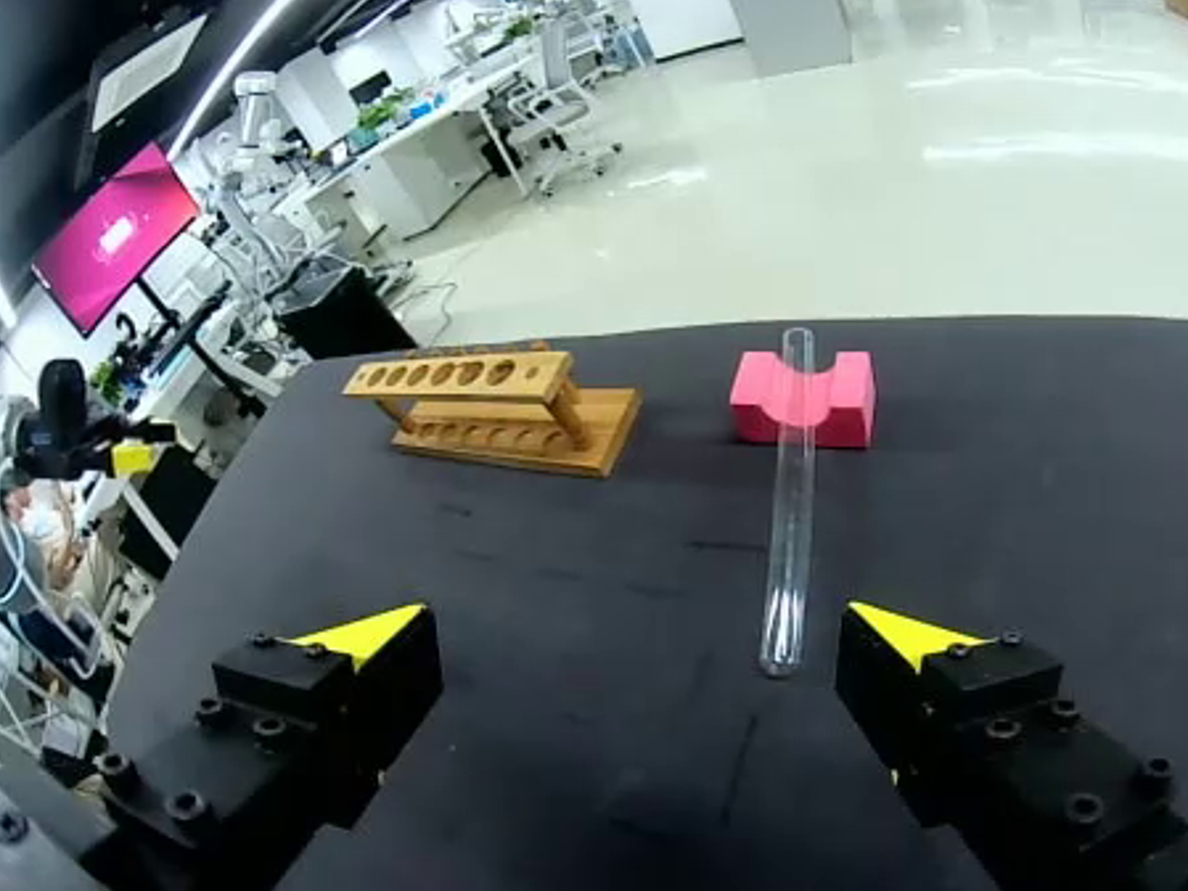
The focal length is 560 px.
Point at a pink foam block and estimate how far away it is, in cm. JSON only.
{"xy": [837, 411], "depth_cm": 29.5}
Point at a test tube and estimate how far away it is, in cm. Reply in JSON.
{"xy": [797, 448], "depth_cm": 30.5}
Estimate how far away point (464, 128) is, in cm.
364.4
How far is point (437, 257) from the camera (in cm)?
310.1
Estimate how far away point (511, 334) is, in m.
2.14
